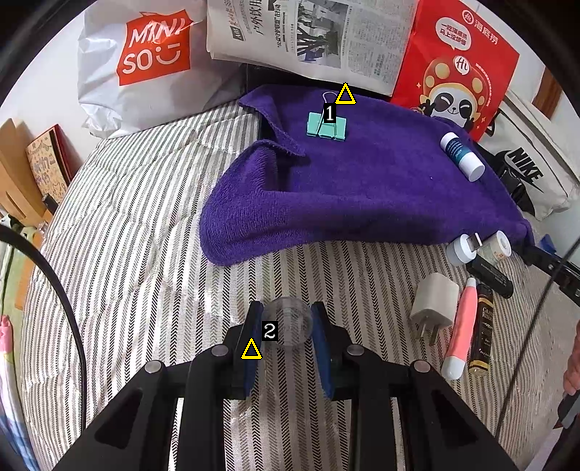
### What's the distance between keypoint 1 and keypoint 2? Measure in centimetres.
I get 30.1 centimeters.

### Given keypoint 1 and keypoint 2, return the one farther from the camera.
Looks like keypoint 1.

